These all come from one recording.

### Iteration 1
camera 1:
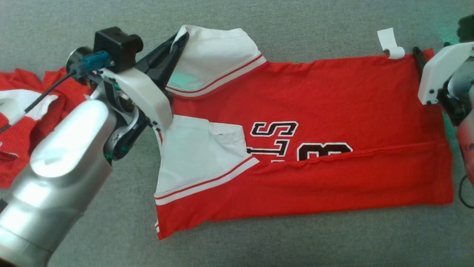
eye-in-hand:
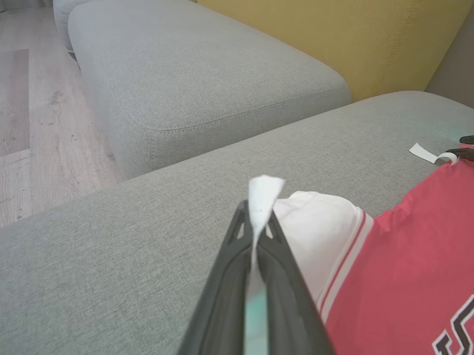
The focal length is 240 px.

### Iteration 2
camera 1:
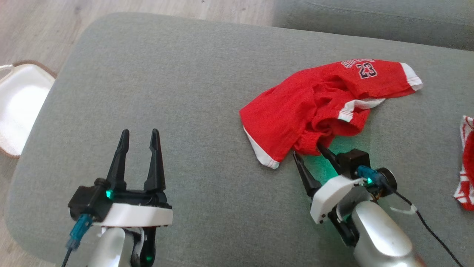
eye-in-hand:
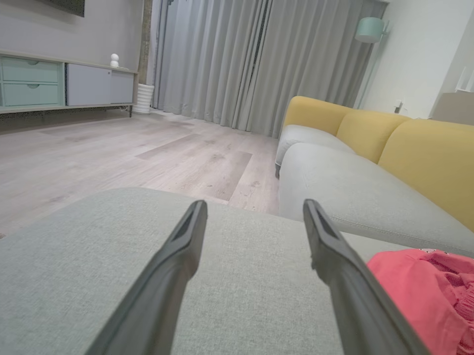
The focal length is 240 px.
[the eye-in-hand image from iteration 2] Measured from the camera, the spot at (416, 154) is one thousand one hundred fifty-eight millimetres away.
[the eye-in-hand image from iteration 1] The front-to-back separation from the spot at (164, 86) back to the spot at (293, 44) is three hundred ten millimetres.
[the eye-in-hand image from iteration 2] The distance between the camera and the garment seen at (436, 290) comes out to two hundred twenty-four millimetres.
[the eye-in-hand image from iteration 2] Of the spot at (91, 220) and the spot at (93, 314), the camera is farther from the spot at (91, 220).
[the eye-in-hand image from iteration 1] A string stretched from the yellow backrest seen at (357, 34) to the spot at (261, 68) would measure two hundred eighty millimetres.
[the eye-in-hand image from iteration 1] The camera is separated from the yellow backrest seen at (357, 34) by five hundred ninety-nine millimetres.
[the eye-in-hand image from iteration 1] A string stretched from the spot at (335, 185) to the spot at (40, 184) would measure eight hundred seventy-two millimetres.
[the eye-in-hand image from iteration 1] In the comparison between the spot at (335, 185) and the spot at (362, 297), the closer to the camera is the spot at (362, 297).
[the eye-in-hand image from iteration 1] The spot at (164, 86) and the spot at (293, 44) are five hundred fifteen millimetres apart.
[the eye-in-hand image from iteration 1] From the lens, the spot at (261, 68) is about five hundred fifty millimetres away.
